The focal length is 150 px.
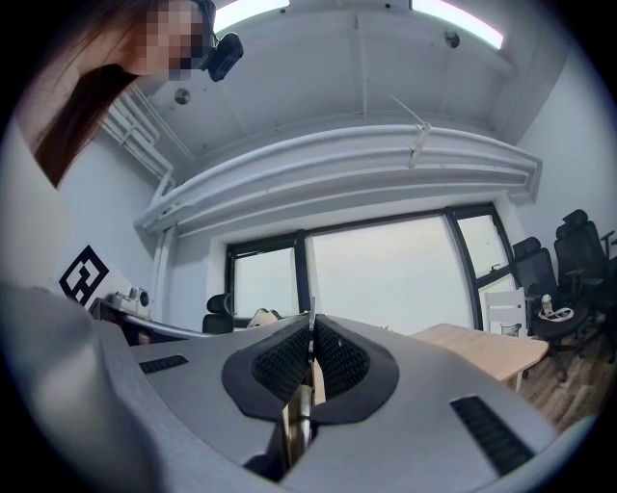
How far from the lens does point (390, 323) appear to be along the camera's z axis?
114.6 cm

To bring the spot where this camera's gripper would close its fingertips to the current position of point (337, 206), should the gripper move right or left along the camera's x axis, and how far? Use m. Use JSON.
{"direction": "right", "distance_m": 0.220}

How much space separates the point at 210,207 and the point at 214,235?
13.48 inches

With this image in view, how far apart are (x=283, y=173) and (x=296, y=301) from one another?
1.135 m

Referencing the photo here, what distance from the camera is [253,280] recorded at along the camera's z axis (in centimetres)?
148.4

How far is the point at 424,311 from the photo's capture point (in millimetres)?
1103

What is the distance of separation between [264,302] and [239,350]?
1.518 metres

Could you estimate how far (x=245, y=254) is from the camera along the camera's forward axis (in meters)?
1.572

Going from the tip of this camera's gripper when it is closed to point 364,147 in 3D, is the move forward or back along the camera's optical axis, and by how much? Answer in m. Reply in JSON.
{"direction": "forward", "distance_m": 0.775}

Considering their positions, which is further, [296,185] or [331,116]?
[331,116]

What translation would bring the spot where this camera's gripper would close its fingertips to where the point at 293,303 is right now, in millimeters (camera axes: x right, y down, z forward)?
(-183, 522, 1230)

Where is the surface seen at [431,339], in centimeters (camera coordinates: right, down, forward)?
(67.6, 54.6, 60.4)

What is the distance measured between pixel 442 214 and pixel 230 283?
8.257 feet

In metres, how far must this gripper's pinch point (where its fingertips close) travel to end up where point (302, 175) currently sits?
1.115

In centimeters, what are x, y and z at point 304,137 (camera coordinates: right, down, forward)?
(-5.9, -69.4, 81.4)

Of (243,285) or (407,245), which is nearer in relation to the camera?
(407,245)

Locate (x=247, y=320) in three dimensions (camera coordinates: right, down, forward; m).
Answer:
(-0.675, 0.777, 1.313)

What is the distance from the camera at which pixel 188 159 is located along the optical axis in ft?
5.556

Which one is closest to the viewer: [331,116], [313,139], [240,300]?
[313,139]

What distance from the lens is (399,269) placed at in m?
1.277

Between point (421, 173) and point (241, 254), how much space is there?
82.21 inches

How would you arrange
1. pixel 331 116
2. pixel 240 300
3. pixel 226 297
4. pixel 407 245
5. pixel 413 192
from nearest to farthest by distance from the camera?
pixel 226 297
pixel 413 192
pixel 407 245
pixel 240 300
pixel 331 116

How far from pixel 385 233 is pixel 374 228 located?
121 millimetres

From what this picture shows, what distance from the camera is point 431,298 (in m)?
1.122

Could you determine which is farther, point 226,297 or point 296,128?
point 296,128

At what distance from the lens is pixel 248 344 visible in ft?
0.206

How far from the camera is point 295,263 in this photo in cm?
140.0
